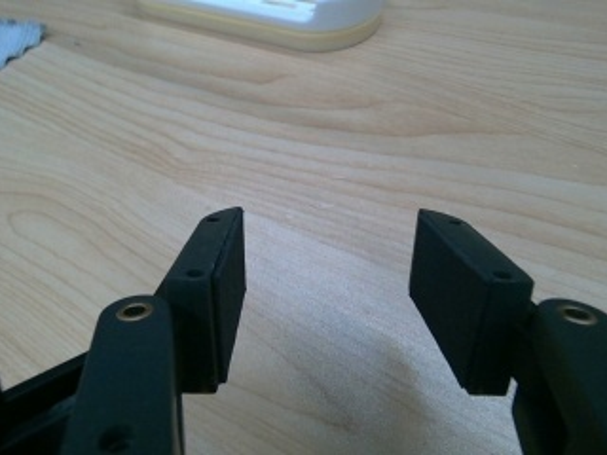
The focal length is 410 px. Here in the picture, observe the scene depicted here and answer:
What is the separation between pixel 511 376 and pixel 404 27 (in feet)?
0.680

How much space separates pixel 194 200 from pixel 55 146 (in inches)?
3.19

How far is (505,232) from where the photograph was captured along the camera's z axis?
14.2 cm

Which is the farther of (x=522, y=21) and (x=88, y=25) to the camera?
(x=88, y=25)

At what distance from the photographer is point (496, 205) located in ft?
0.489

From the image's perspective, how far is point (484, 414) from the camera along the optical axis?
10.8 cm

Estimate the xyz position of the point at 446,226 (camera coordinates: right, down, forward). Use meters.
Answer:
(0.031, 0.000, 0.091)

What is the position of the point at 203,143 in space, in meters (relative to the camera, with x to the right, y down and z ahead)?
(-0.044, -0.037, 0.181)

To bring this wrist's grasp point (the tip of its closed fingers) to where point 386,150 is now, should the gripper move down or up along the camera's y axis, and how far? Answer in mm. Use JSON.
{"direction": "up", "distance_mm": 38}

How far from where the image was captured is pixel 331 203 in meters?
0.155

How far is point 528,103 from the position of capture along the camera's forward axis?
18.2 cm

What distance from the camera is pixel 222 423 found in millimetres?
111

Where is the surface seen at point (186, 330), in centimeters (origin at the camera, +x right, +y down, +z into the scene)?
(-2.1, 1.8, 7.3)

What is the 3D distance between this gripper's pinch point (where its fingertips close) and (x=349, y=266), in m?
0.028

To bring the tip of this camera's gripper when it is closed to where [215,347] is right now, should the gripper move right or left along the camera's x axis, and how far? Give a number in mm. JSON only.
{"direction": "left", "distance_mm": 23}

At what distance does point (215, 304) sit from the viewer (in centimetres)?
7.3

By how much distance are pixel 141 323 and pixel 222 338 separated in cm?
1.6

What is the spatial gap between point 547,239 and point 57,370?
0.143 metres

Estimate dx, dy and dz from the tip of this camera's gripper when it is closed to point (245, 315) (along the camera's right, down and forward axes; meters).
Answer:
(-0.025, 0.021, 0.017)

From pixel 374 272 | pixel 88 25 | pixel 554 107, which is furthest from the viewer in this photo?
pixel 88 25

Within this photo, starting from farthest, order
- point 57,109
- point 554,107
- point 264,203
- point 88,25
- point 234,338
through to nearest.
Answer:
point 88,25 → point 57,109 → point 554,107 → point 264,203 → point 234,338

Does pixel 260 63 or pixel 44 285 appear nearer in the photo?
pixel 44 285

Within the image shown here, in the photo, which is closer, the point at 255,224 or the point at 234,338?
the point at 234,338

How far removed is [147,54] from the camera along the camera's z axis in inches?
9.12

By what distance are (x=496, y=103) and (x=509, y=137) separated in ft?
0.075

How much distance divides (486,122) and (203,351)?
6.14 inches

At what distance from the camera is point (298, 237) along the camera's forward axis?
14.6cm
